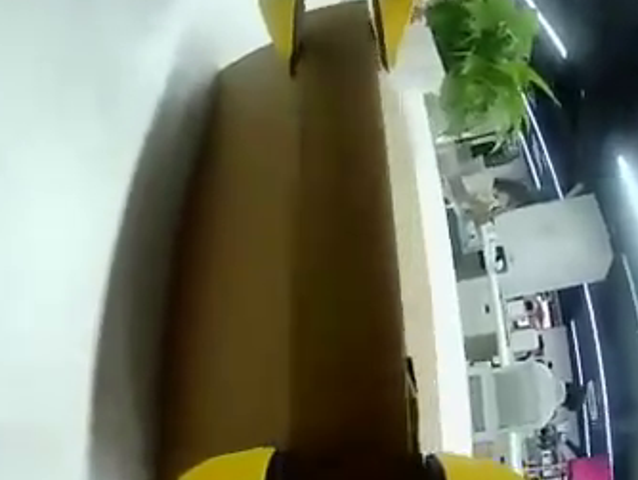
What distance is pixel <361, 102> from the camera at?

15.9 centimeters.

I'd like the distance from the camera to pixel <369, 278>.

12.2 centimeters.

So how far away from us is pixel <195, 435> in this picture?

13.1 centimeters.

What distance separates pixel <545, 415> from the camera?

197.9 centimeters.

Range to pixel <574, 41>?

332.0 centimeters.

Say how far pixel <574, 41> is from pixel <195, 435>.

480.0 centimeters.

So how far is pixel <361, 102> from pixel <369, 278>?

7.8 centimeters.

